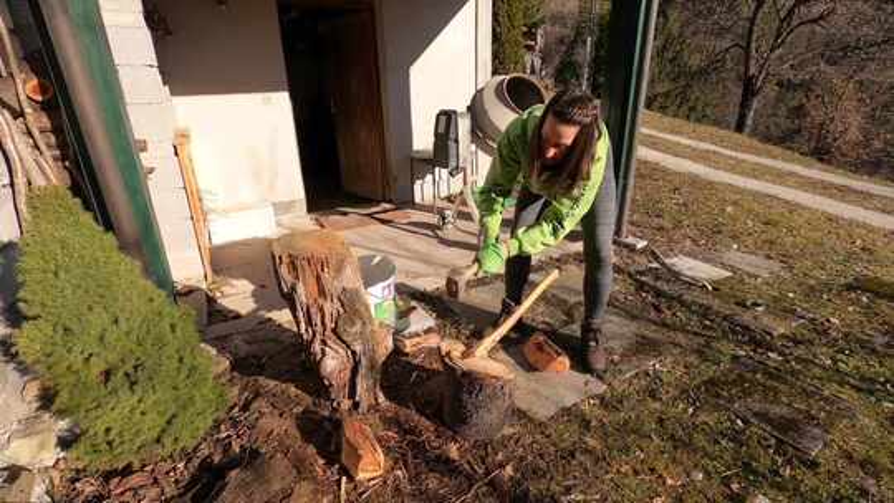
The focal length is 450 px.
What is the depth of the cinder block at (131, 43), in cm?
260.0
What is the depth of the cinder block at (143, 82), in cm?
267.4
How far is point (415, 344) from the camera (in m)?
2.569
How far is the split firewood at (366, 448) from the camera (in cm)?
180.2
